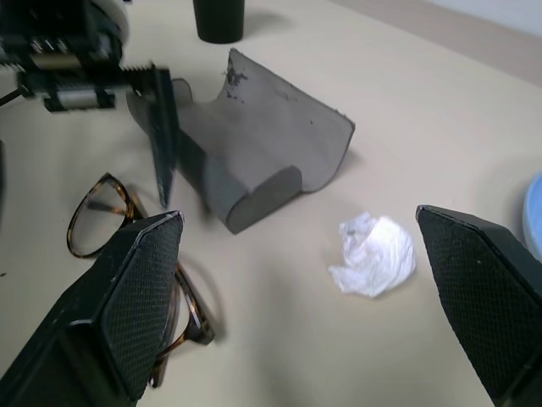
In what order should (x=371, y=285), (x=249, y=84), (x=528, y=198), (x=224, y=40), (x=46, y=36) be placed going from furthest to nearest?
(x=224, y=40) > (x=249, y=84) > (x=528, y=198) > (x=371, y=285) > (x=46, y=36)

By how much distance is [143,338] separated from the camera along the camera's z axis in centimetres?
7.0

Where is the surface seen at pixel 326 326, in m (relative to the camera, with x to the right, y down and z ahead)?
(0.029, 0.061, 0.165)

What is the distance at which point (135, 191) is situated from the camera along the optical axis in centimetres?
22.7

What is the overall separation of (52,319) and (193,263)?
13.3 cm

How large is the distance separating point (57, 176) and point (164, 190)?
0.357 feet

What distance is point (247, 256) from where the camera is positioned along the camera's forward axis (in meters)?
0.194

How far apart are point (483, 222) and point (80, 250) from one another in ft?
0.646

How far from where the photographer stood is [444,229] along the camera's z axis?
0.085 metres

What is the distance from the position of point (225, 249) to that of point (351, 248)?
2.82 inches

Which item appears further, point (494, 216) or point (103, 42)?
point (494, 216)

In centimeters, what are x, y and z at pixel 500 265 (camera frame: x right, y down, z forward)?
(4.6, 1.2, 6.5)

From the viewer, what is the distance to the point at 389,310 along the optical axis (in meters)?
0.171

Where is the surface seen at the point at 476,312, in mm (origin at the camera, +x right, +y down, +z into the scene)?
(45, 24, 72)

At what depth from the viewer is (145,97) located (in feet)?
0.623

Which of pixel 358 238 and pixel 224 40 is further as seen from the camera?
pixel 224 40

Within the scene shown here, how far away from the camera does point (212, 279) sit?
0.596 ft

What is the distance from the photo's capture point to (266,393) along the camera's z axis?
0.465 feet

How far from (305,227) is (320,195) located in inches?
1.28

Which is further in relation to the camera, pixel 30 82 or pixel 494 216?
pixel 494 216

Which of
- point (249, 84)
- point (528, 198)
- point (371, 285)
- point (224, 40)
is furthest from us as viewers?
point (224, 40)

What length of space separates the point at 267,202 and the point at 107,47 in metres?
0.119

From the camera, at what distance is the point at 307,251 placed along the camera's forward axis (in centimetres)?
19.9
